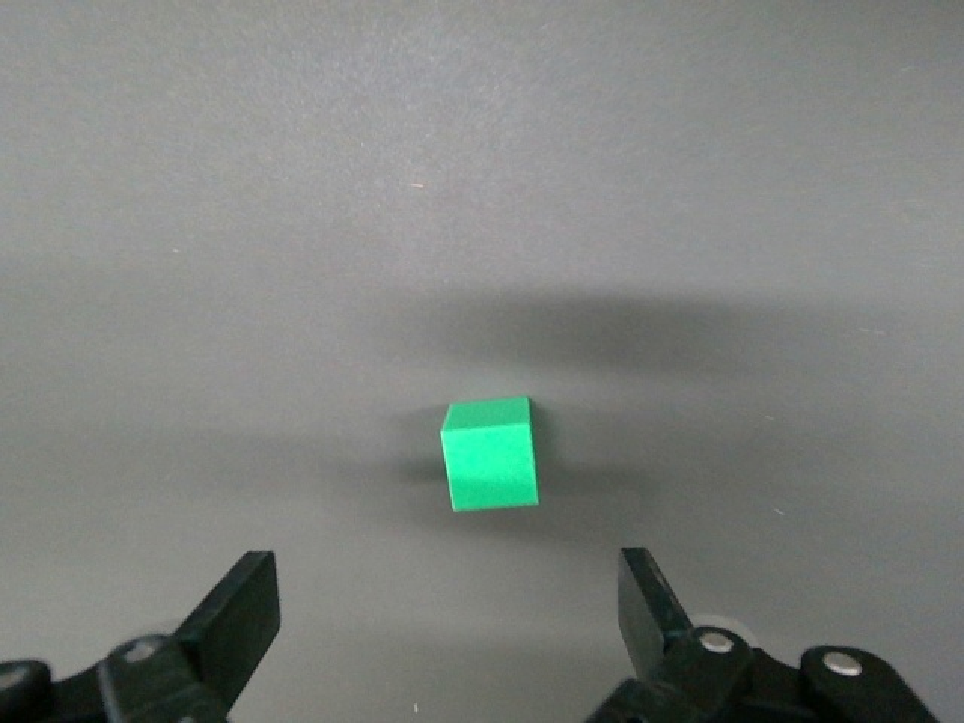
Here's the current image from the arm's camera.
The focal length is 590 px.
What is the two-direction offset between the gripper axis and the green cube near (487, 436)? Go 1.0 cm to the right and 3.0 cm up.
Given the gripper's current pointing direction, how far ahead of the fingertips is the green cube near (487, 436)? Around 6.6 cm to go.
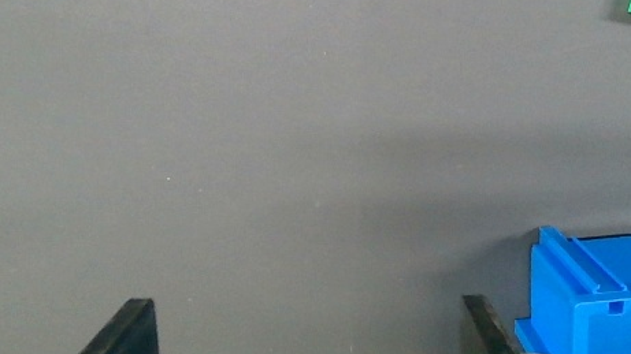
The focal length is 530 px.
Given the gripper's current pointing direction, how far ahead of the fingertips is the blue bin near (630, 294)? Around 27.9 cm to go.
